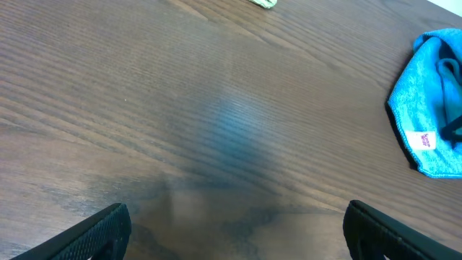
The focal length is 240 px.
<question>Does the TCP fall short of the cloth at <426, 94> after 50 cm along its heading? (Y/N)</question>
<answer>N</answer>
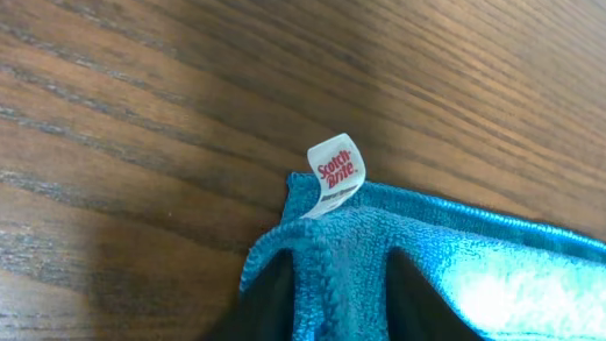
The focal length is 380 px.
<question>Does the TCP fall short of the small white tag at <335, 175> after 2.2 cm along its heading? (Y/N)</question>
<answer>Y</answer>
